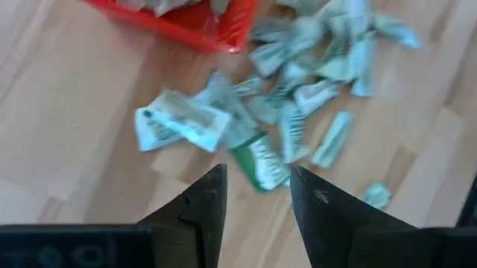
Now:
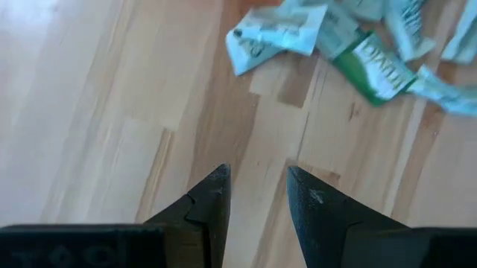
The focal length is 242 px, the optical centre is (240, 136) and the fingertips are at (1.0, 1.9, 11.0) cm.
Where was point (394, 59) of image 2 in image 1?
[279, 158]
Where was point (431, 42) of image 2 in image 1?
[306, 150]
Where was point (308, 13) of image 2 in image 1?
[216, 114]
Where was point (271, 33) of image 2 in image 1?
[179, 125]
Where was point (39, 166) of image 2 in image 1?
out of view
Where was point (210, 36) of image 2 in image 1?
[120, 105]
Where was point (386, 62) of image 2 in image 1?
[272, 161]
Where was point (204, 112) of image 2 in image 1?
[101, 183]
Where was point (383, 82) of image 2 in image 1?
[268, 175]
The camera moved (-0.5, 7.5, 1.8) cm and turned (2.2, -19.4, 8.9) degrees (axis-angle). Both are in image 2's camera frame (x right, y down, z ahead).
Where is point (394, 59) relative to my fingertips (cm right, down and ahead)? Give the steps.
Match in image 1: (279, 158)
Lens distortion: small
Corrected for the turn = (279, 158) rotated by (-2.2, 19.4, -8.9) degrees = (376, 157)
Parallax in y = 157 - 59 = 98 px
Pixels from centre = 157 - 136 = 21 px
Depth = (focal length * move down - pixels from centre * move ahead) / parallax = (242 * 7.5 - 21 * 1.8) / 98 = (1815 - 37.8) / 98 = 1777.2 / 98 = 18.1 cm
Right of the camera ~ 11.6 cm
Down from the camera ~ -5.9 cm
From the fingertips = (right, down, depth) - fingertips = (11.6, -5.9, 18.1) - (1.0, 1.9, 11.0) = (10.6, -7.8, 7.1) cm
Between the fingers? no
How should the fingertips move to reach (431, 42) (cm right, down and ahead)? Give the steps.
Match in image 1: (306, 150)
Lens distortion: small
Corrected for the turn = (306, 150) rotated by (-2.2, 19.4, -8.9) degrees = (410, 143)
Parallax in y = 143 - 42 = 101 px
Pixels from centre = 143 - 136 = 7 px
Depth = (focal length * move down - pixels from centre * move ahead) / parallax = (242 * 7.5 - 7 * 1.8) / 101 = (1815 - 12.6) / 101 = 1802.4 / 101 = 17.8 cm
Right of the camera ~ 14.3 cm
Down from the camera ~ -7.0 cm
From the fingertips = (right, down, depth) - fingertips = (14.3, -7.0, 17.8) - (1.0, 1.9, 11.0) = (13.3, -8.9, 6.8) cm
Between the fingers? no
